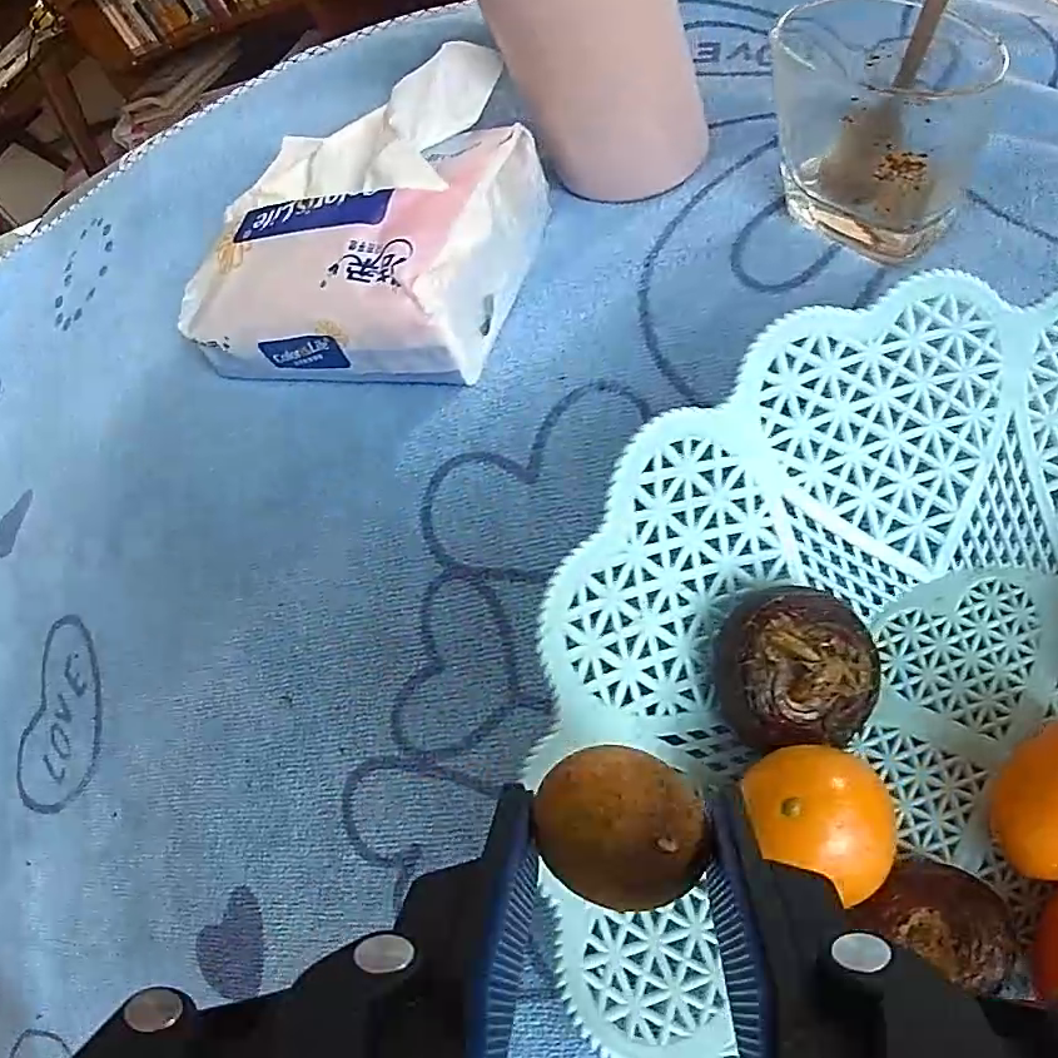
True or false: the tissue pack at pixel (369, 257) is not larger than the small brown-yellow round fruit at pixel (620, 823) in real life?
false
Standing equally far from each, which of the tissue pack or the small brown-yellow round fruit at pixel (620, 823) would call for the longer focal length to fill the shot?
the small brown-yellow round fruit
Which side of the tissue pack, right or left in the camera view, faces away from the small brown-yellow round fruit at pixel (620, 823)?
left
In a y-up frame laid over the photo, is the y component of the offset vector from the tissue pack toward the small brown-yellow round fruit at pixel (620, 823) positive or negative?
negative
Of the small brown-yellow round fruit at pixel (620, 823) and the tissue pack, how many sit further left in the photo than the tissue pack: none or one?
none
